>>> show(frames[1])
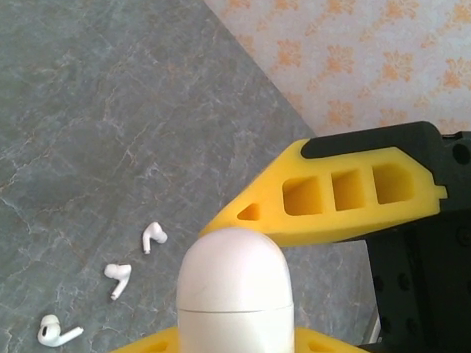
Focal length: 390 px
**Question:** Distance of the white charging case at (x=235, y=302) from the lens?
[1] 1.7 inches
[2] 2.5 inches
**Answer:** [2]

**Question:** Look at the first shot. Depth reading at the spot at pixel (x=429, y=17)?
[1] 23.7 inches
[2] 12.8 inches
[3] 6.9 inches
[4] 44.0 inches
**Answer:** [1]

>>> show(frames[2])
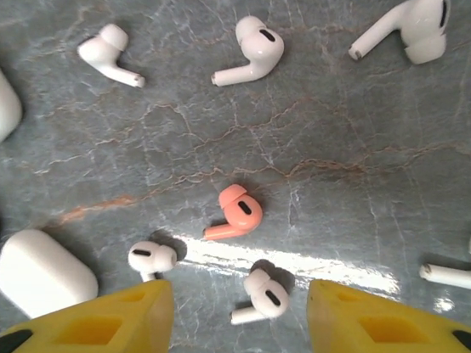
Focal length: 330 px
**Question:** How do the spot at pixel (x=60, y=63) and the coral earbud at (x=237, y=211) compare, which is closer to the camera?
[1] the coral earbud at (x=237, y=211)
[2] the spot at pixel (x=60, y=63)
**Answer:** [1]

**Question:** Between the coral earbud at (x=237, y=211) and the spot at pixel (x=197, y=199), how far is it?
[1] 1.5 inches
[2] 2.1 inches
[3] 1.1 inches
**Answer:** [3]

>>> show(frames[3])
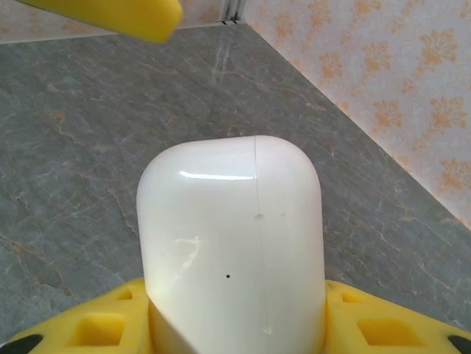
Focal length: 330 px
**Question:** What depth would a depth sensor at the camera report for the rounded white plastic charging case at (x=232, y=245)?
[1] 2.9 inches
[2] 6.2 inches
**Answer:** [1]

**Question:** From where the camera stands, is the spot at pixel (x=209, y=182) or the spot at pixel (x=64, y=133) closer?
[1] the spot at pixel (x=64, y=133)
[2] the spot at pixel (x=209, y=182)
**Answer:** [2]

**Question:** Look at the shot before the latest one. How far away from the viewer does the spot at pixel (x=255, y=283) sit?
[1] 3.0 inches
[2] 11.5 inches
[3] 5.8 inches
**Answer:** [3]

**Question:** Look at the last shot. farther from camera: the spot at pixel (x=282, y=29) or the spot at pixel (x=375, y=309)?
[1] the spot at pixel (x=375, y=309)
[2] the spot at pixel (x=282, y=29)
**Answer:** [2]

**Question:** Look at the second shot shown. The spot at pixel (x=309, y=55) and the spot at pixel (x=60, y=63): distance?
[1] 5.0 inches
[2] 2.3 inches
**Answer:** [1]

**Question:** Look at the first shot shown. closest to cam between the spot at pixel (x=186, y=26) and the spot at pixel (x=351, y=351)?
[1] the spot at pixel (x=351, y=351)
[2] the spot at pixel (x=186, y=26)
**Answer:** [1]

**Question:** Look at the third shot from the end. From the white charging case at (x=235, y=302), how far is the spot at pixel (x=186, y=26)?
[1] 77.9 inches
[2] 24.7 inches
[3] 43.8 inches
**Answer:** [2]

